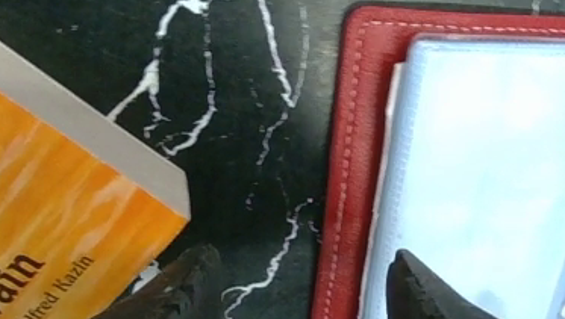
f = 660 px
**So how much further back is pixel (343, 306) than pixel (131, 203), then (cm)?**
roughly 4.9 centimeters

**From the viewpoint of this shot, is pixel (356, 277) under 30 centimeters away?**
yep

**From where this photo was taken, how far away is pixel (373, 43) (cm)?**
roughly 15.0 centimeters

